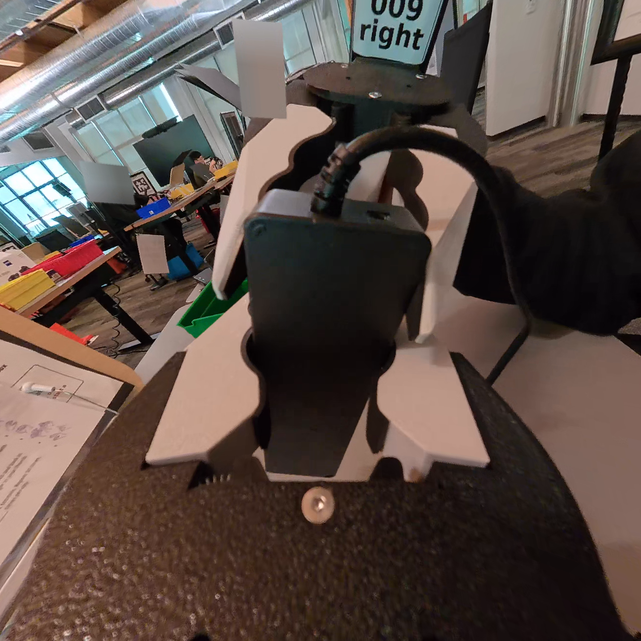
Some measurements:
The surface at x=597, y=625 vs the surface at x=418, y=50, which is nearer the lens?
the surface at x=597, y=625

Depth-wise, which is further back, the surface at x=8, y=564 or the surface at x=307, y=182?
the surface at x=8, y=564

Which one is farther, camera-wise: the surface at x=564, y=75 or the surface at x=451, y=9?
the surface at x=564, y=75

